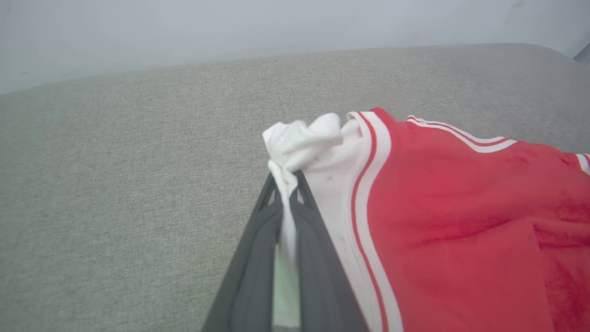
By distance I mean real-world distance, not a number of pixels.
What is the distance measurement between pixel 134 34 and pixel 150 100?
0.745ft

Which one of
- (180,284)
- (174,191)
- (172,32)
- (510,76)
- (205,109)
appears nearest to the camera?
(180,284)

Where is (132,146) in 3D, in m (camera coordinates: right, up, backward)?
(-0.158, 0.011, -0.217)

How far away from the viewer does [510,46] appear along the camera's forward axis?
0.414m

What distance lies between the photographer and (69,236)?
166 millimetres

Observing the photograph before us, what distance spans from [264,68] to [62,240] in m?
0.273

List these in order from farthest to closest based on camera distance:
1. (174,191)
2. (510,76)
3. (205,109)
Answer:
(510,76) > (205,109) > (174,191)

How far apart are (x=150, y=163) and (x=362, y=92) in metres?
0.247

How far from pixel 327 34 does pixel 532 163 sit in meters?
0.410

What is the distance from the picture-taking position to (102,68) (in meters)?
0.418

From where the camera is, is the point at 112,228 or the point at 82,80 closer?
the point at 112,228

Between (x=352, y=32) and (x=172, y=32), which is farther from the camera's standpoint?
(x=352, y=32)

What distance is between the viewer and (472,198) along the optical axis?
0.183 m

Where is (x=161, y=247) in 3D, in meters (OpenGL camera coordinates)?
(-0.099, -0.067, -0.165)

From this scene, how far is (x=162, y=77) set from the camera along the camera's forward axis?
29.3 cm

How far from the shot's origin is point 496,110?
272mm

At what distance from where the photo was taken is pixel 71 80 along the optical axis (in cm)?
29.2

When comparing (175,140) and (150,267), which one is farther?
(175,140)

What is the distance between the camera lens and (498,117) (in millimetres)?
265

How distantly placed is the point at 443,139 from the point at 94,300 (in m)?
0.313

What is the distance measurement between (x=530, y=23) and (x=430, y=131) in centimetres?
71.2

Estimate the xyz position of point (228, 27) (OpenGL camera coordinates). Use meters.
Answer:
(-0.122, 0.246, -0.418)

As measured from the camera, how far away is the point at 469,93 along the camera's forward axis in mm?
291
